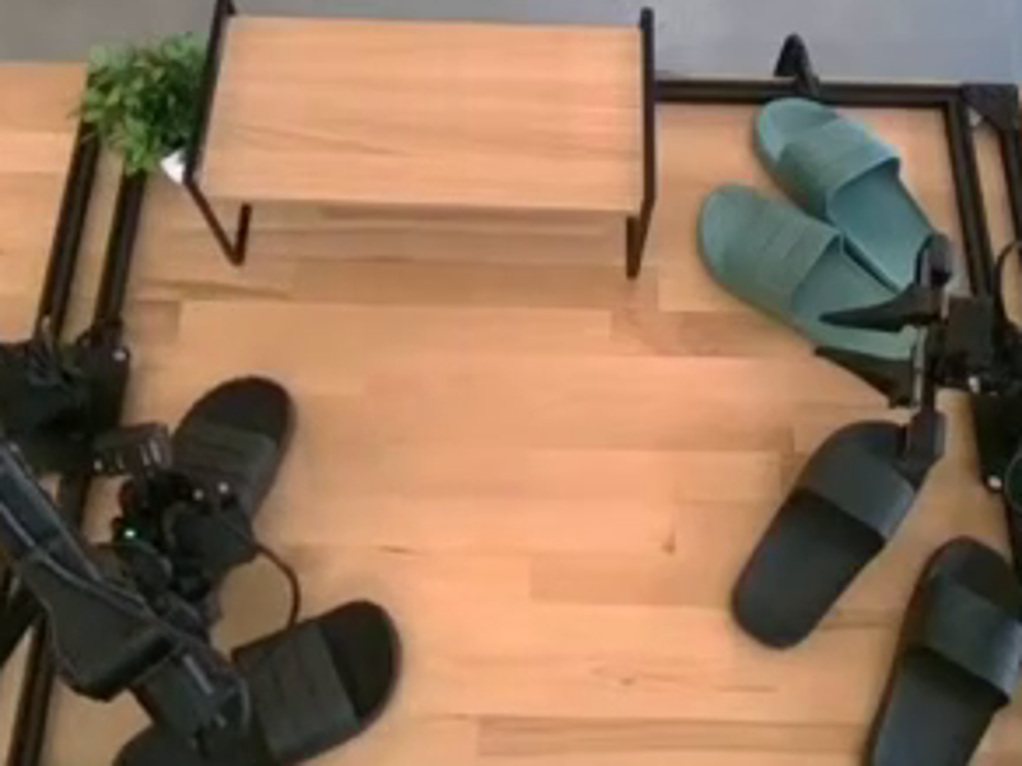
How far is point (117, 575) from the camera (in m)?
0.723
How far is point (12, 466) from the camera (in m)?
0.668
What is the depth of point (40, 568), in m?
0.688
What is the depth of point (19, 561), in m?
0.681
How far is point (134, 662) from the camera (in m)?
0.719
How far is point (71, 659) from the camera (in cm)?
70.3
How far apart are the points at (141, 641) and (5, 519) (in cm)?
12.1
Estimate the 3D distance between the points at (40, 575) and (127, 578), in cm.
5.7
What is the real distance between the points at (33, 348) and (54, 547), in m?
0.273
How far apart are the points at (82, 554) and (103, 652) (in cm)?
6.7
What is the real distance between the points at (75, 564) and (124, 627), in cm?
5.4
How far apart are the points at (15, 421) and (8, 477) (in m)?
0.246
